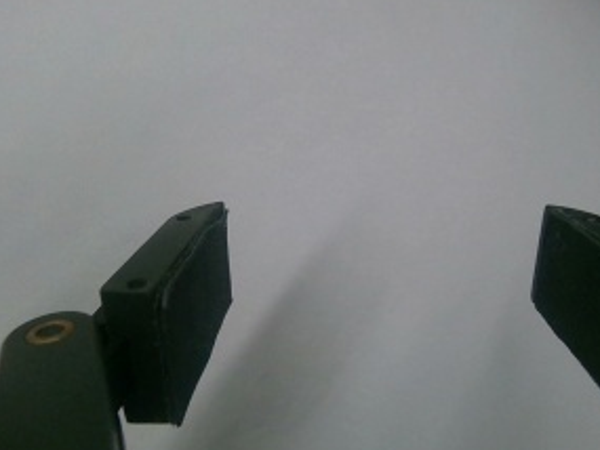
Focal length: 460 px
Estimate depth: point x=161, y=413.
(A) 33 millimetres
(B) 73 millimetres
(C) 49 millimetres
(B)
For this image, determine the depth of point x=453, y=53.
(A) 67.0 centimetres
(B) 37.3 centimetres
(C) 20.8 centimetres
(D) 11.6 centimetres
(C)
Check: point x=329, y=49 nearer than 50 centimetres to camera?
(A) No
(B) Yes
(B)
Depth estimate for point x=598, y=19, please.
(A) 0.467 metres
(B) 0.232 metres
(B)
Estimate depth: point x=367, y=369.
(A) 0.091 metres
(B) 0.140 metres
(B)
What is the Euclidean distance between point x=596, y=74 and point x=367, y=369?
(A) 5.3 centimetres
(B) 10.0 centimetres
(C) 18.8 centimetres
(C)
